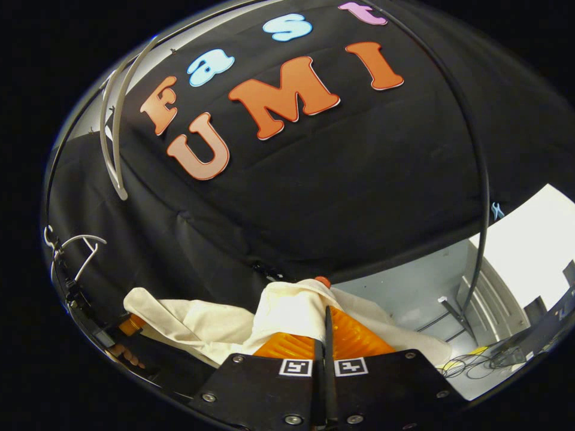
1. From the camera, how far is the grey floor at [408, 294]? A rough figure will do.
About 85 centimeters
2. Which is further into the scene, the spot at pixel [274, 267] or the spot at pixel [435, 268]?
The spot at pixel [274, 267]
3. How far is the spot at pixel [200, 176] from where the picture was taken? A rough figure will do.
About 87 centimeters
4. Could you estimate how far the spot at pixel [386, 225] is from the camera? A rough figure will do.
About 90 centimeters
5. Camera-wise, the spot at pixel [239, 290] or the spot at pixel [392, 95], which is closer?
The spot at pixel [392, 95]
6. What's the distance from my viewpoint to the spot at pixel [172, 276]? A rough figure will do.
About 80 centimeters
